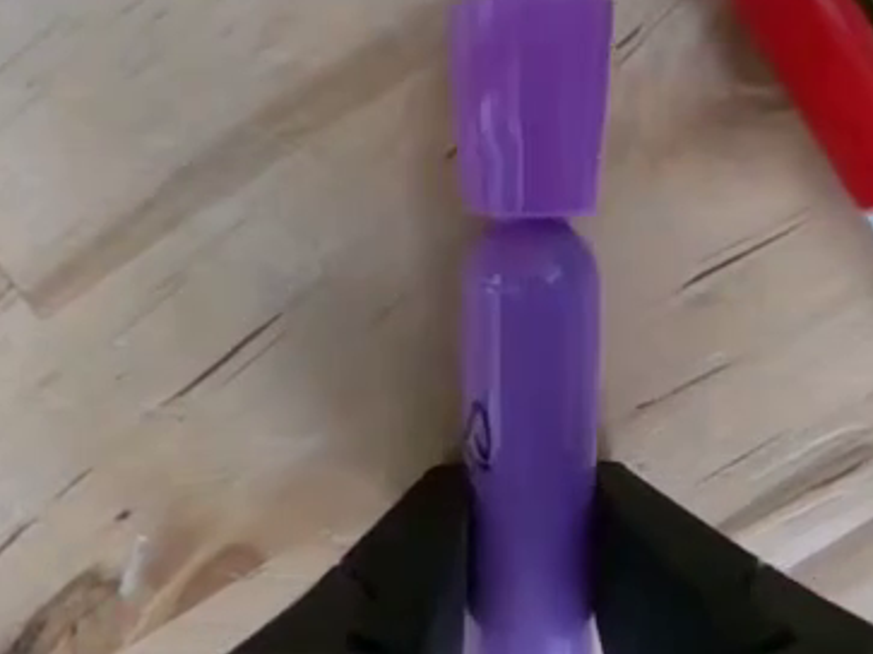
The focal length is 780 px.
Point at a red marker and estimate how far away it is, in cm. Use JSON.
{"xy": [804, 15], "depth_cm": 8.1}
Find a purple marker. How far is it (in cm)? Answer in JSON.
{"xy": [530, 25], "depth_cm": 7.9}
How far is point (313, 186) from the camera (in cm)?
8.9
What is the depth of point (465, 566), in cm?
9.0
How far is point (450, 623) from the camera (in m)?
0.081
